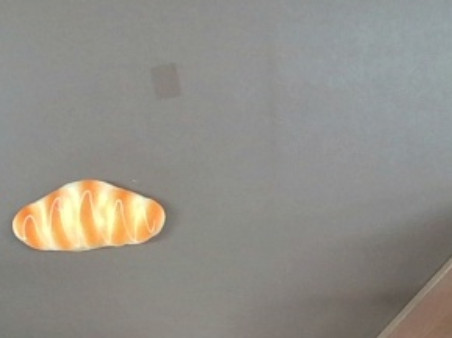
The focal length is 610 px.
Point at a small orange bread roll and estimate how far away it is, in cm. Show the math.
Position in the image: (85, 215)
Opposite edges: (14, 224), (159, 205)
Span in pixels = sqrt((159 - 14)^2 + (224 - 205)^2) = 146 px
Actual span ≈ 13.0 cm
Distance from the camera = focal length * actual span / span in pixels = 610 * 13.0 / 146 = 54.3 cm
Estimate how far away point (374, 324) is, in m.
0.57
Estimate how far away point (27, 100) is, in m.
0.54
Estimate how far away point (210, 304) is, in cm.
57.0
